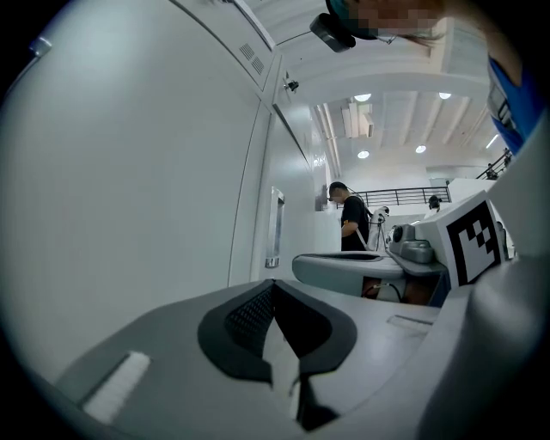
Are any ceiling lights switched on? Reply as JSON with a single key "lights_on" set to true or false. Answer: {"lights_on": true}
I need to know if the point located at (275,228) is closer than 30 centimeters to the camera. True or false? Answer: True.
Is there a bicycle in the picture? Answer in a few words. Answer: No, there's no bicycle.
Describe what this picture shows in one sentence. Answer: A fisheye view past a gripper with black fingertips shows a bright indoor space with tall pale panels on the left, a person in a black shirt and cap in the background, and part of another person at the top right.
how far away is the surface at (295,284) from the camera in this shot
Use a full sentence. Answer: From the viewpoint of this photo, the surface at (295,284) is 9.6 centimeters away.
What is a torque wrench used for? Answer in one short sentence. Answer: It tightens nuts and bolts to a set torque.
